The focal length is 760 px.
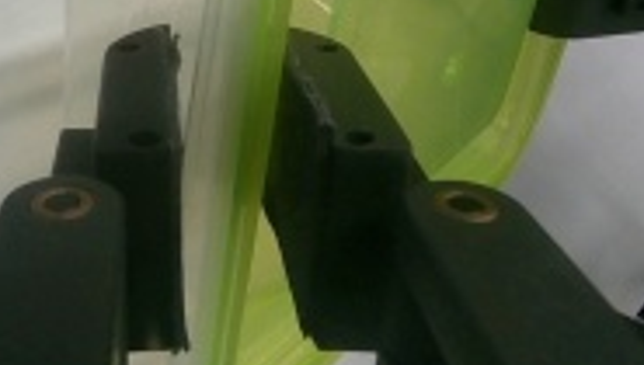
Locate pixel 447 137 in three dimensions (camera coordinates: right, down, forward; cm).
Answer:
(3.4, -1.3, 22.2)

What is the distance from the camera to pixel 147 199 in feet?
0.268

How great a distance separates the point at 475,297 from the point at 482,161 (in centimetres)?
16.6

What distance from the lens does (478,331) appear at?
0.214ft

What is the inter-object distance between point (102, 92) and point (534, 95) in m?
0.156

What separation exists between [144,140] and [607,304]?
48mm

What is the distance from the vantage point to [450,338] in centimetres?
6.9

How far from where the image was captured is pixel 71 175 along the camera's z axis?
78 millimetres

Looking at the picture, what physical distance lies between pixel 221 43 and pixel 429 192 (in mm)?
32

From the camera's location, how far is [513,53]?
217 millimetres

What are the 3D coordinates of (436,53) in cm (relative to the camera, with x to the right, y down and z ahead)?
(2.9, -3.4, 20.4)

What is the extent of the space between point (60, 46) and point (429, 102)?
99 mm

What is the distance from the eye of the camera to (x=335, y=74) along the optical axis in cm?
10.1

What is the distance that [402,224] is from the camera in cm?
8.1

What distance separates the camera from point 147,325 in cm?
8.6

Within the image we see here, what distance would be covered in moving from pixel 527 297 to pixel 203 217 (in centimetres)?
4.7

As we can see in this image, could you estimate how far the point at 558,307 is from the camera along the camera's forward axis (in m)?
0.069

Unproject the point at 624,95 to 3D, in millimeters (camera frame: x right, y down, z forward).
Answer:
(161, -49, 447)
